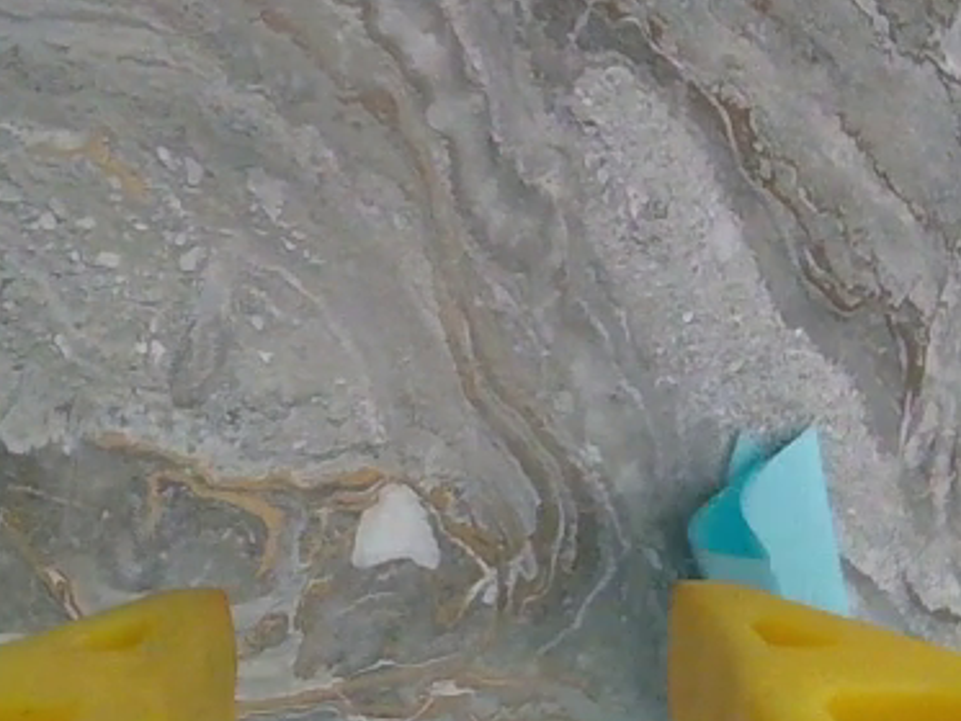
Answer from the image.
Question: How much more forward travel do the fingers need to be level with the creased light-blue paper plane, in inches? A rough figure will do. Write numbers in words.
Answer: Six inches

Question: Where is the creased light-blue paper plane left-right relative to the gripper fingers, and how far, in inches? A rough figure will do. Write numbers in words.
Answer: Right three inches

